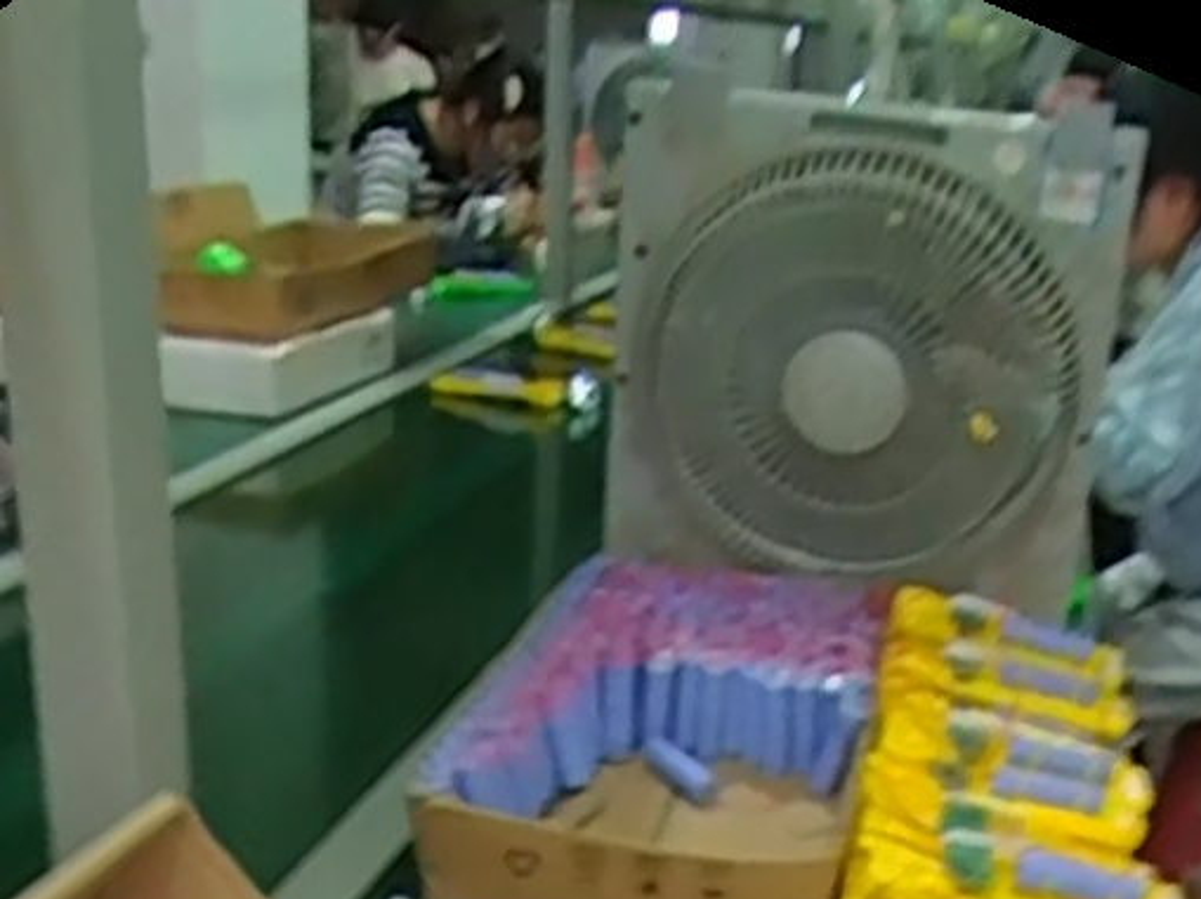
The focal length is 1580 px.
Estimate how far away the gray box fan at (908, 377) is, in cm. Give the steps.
Opposite edges: (617, 302), (1111, 346)
Physical size ≈ 35.2 cm
Size in the image = sqrt((1111 - 617)^2 + (346 - 302)^2) = 496 px
Distance from the camera = focal length * physical size / size in the image = 1580 * 35.2 / 496 = 112.1 cm
